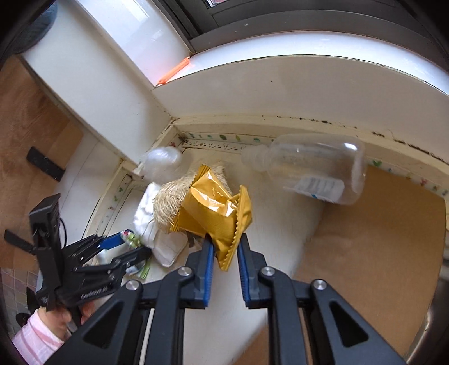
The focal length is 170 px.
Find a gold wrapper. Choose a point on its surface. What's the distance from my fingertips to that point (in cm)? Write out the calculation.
Where the fingertips would meet: at (226, 240), depth ≈ 12.9 cm
Gold wrapper: at (208, 209), depth ≈ 10.7 cm
Forward = object depth − fingertip depth = 10.7 − 12.9 = -2.2 cm
Right of the fingertips ≈ -1.2 cm
Down from the fingertips ≈ -2.6 cm
Total distance = √(forward² + right² + down²) = √((-2.2)² + (-1.2)² + (-2.6)²) = 3.6 cm
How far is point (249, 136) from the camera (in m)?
0.210
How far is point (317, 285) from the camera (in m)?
0.063
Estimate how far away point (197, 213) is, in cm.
11.0
